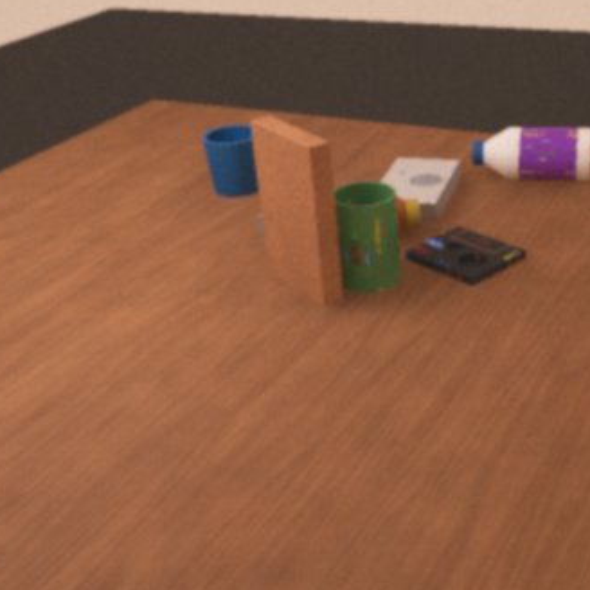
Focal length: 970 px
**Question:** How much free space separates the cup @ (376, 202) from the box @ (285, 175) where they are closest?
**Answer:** 0.6 inches

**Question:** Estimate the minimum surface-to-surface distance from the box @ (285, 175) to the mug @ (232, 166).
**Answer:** 7.6 inches

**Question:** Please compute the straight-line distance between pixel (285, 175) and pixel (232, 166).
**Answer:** 10.5 inches

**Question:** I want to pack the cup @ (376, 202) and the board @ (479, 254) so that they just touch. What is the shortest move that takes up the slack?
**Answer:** 0.8 inches

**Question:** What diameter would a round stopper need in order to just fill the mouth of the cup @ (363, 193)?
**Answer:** 2.3 inches

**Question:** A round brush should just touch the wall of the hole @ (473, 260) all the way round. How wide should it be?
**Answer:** 1.2 inches

